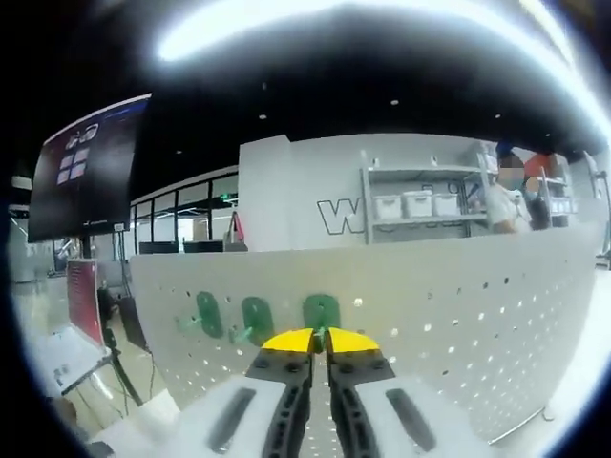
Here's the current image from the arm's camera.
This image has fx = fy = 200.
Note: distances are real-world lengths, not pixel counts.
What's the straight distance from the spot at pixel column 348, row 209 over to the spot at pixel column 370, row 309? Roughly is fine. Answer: 8 ft
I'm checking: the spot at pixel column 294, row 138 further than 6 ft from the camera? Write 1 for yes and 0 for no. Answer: 1
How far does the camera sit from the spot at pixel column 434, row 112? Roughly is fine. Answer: 7 ft
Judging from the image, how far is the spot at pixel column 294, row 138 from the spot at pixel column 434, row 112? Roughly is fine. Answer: 7 ft
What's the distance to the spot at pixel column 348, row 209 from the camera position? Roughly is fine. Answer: 9 ft
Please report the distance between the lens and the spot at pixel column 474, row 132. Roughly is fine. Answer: 7 ft
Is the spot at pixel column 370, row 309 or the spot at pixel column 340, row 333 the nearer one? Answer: the spot at pixel column 340, row 333
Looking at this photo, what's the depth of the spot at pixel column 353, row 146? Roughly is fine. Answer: 9 ft
